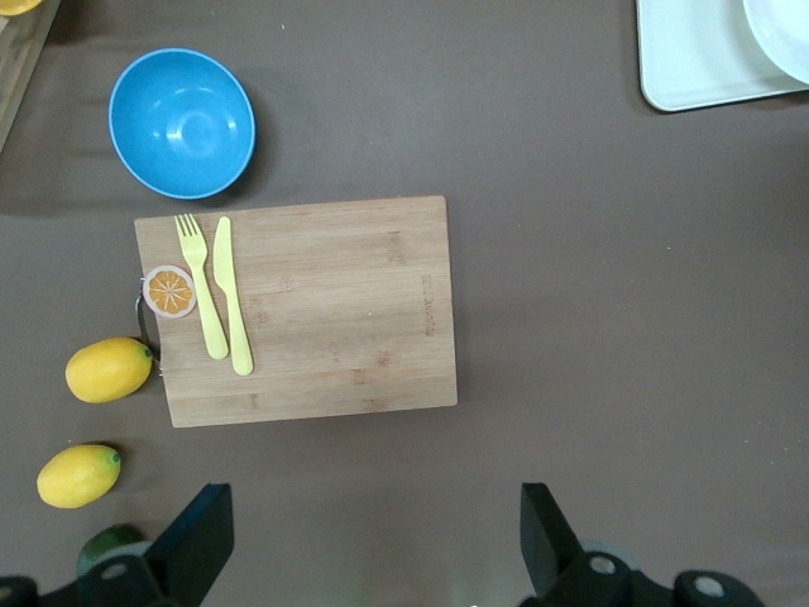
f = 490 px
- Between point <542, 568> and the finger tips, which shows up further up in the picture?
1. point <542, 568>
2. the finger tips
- 2
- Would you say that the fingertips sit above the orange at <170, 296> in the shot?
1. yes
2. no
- 2
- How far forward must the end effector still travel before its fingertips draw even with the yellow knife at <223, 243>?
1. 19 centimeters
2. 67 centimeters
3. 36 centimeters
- 3
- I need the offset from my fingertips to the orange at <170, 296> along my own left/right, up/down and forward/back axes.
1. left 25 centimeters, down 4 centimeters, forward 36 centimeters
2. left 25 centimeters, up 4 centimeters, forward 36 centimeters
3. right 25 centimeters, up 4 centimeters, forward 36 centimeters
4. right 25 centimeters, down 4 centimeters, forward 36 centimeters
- 2
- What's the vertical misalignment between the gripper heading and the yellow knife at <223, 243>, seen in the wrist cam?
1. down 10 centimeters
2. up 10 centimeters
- 2
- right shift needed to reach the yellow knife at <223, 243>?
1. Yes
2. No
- 2
